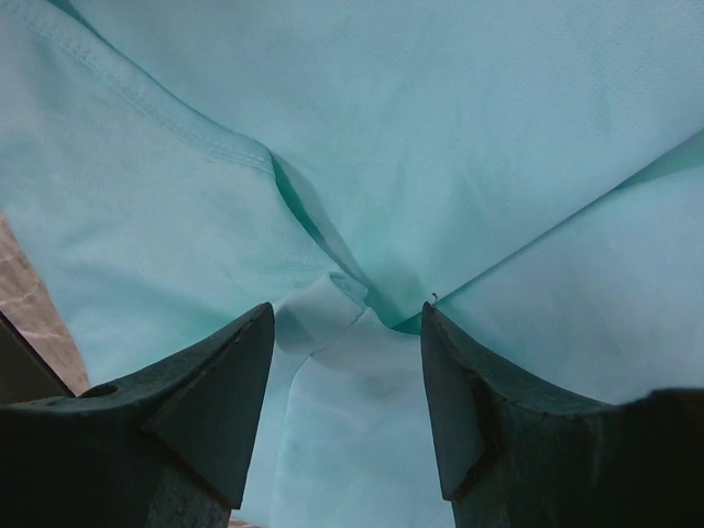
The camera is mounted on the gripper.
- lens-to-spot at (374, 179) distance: 0.182 meters
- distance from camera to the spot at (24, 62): 0.203 meters
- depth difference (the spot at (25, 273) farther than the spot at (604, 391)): 0.058 meters
